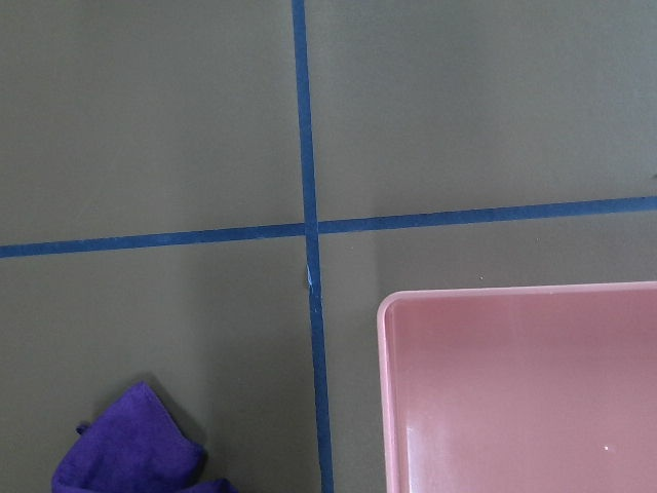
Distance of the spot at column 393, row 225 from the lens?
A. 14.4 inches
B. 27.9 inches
A
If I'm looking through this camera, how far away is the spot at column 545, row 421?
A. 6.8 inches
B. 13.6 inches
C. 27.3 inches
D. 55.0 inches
B
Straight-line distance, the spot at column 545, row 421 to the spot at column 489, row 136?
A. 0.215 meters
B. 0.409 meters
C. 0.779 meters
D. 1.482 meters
A
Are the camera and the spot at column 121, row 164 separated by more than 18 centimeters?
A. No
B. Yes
B
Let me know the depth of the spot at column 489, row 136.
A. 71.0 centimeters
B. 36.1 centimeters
B
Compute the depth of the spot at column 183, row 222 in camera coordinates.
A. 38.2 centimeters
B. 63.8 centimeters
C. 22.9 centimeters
A
